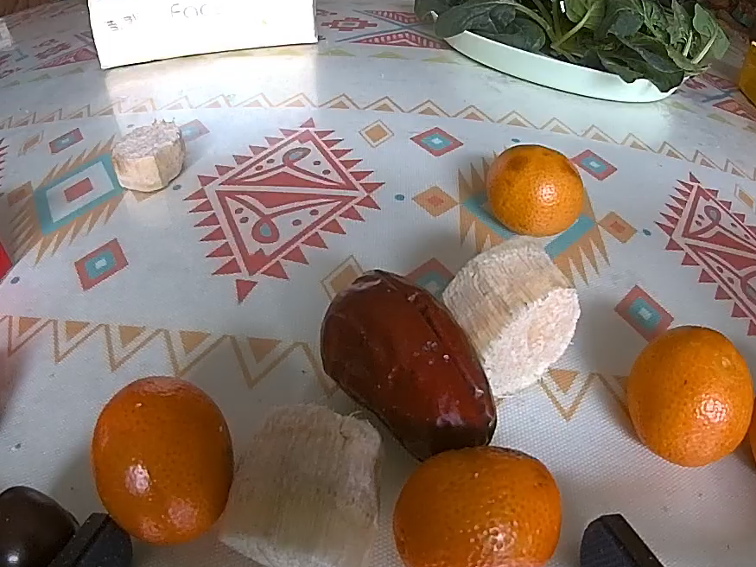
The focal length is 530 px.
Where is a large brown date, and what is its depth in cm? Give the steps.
Location: (395, 348)
Opposite edges: (336, 295), (490, 438)
Span in the image = sqrt((490 - 336)^2 + (438 - 295)^2) = 210 px
Real span: about 4.5 cm
Depth = focal length * real span / span in the image = 530 * 4.5 / 210 = 11.4 cm
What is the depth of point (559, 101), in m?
0.24
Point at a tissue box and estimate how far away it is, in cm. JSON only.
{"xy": [203, 2], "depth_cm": 23.9}
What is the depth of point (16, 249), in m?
0.17
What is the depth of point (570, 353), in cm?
14.1
